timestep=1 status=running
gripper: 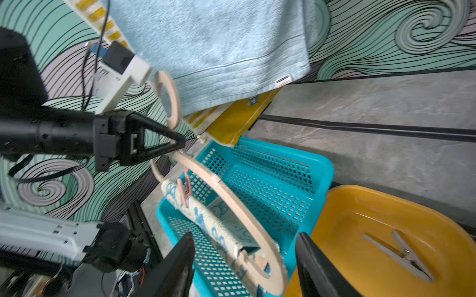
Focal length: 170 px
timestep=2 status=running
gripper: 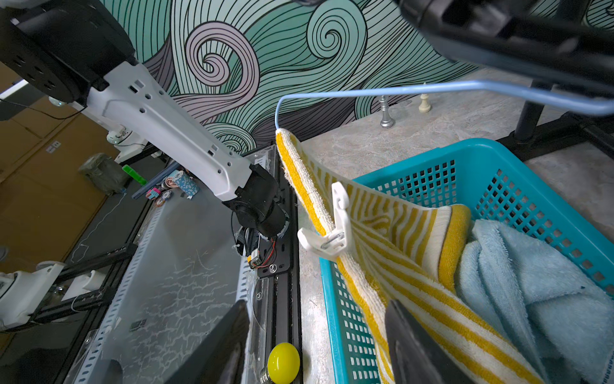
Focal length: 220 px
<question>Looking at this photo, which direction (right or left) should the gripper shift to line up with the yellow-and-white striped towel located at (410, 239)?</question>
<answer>Right.</answer>
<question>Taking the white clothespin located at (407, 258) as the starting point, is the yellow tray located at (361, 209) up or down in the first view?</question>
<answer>Up.</answer>
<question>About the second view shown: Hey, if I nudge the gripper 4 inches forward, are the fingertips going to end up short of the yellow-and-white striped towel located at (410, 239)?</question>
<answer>Yes.</answer>
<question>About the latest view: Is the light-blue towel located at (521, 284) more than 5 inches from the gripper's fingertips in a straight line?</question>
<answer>Yes.</answer>
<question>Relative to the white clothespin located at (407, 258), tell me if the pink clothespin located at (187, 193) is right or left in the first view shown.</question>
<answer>Left.</answer>
